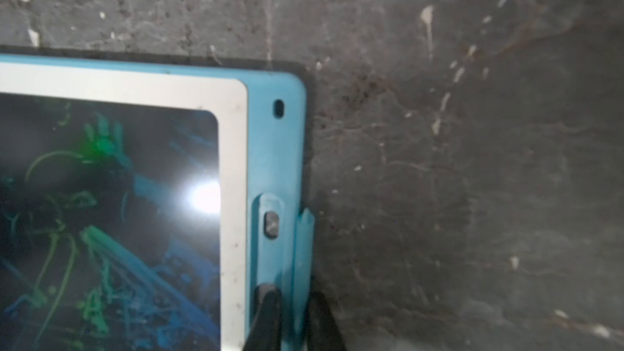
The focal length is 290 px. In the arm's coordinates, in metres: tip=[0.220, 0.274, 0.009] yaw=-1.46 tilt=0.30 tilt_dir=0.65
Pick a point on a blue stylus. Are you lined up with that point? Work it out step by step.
Blue stylus: pixel (301, 252)
Going straight down, the gripper lands at: (304, 305)
Gap right in the picture ≈ 0.000 m
Gap up in the picture ≈ 0.020 m
Picture right, in the arm's axes = (cos(yaw), sin(yaw)) = (cos(-1.46), sin(-1.46)) = (0.111, -0.994)
Picture up, in the arm's axes = (-sin(yaw), cos(yaw)) = (0.994, 0.111)
Move = gap right × picture right + gap up × picture up = 0.000 × (0.111, -0.994) + 0.020 × (0.994, 0.111) = (0.020, 0.002) m
New position = tip + move = (0.220, 0.274) + (0.020, 0.002) = (0.240, 0.276) m
Length of the move = √(0.020² + 0.002²) = 0.02010 m
Lined up (within 0.02 m)? 0.02010 ≥ 0.02, so no
